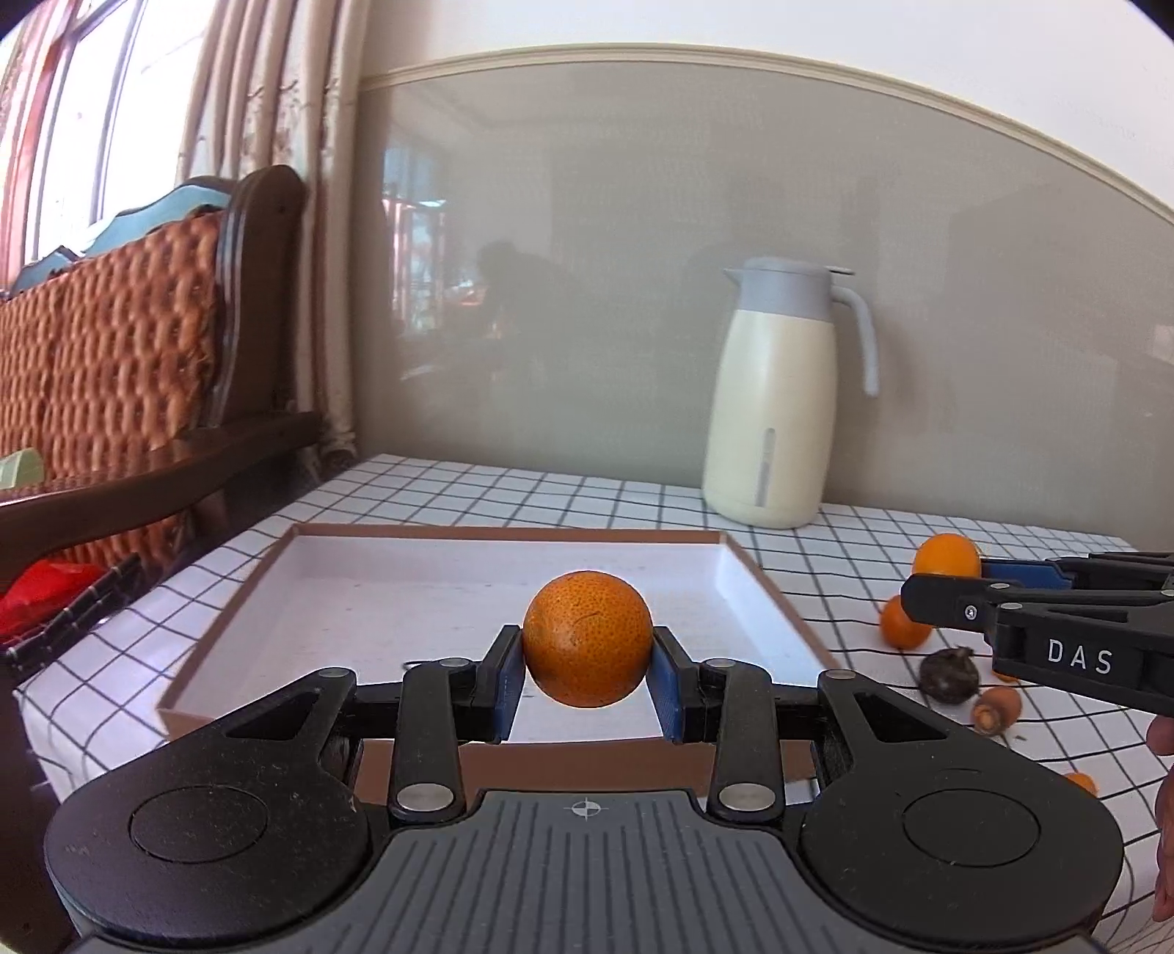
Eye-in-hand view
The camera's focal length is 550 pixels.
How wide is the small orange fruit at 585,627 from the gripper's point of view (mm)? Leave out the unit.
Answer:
33
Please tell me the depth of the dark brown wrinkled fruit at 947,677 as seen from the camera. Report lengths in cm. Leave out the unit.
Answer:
27.8
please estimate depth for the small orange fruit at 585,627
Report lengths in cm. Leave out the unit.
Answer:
13.2
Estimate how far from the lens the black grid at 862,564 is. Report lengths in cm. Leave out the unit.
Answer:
47.4
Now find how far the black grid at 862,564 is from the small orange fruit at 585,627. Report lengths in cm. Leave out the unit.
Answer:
43.3
